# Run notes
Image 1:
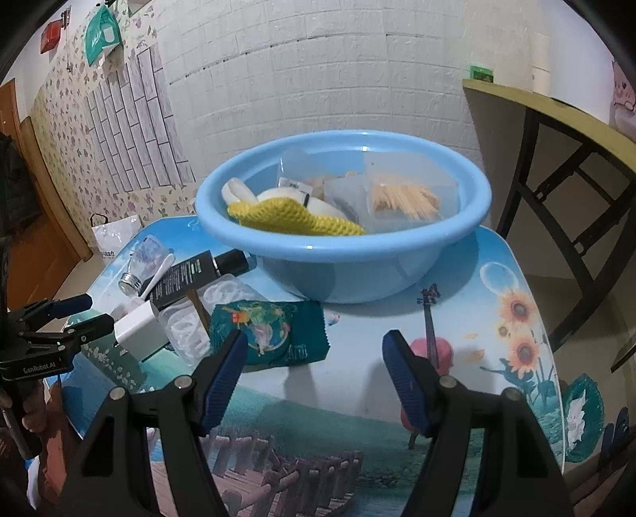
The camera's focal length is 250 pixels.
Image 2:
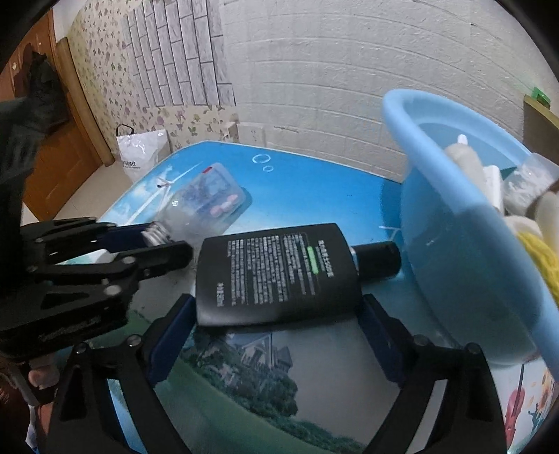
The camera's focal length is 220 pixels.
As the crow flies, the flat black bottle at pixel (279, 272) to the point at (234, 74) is 722 mm.
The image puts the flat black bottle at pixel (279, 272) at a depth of 112 mm.
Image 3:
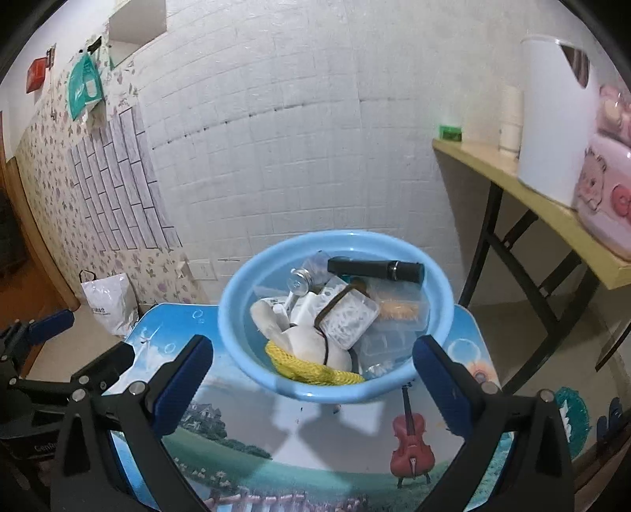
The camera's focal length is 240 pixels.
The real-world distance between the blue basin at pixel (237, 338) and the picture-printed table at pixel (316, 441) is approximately 134 mm.
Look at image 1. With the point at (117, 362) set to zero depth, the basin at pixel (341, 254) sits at -64 mm.
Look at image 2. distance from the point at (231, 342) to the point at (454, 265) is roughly 121 mm
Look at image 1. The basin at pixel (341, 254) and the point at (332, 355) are 94 mm apart.
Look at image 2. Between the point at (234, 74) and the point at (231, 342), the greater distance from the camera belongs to the point at (234, 74).
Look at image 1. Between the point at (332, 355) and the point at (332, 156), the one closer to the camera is the point at (332, 355).
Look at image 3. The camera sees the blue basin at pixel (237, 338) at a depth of 213 mm.
